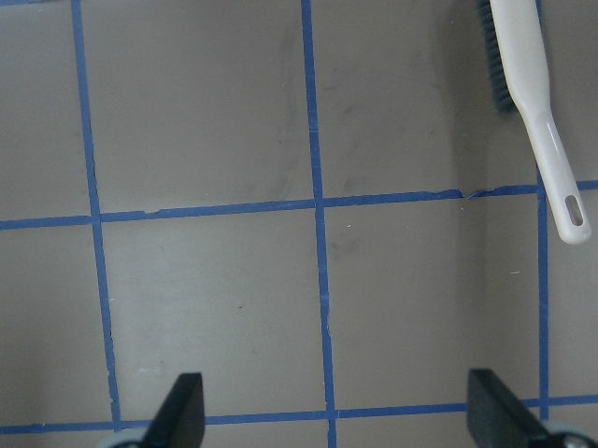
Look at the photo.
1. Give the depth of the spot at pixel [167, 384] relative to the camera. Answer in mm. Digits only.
493
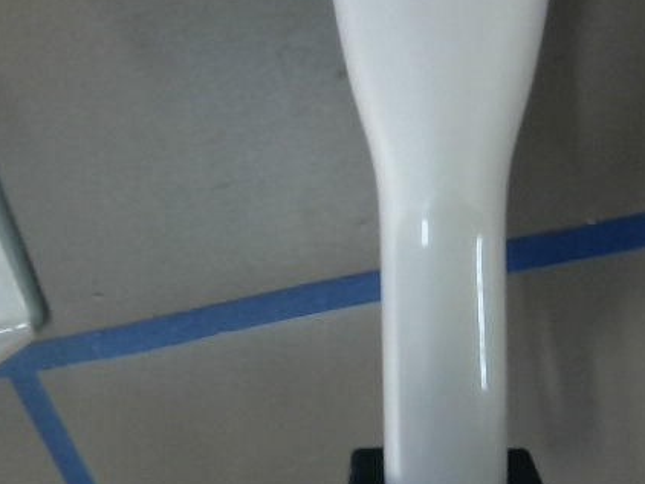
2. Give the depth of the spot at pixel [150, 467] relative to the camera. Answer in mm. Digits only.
243
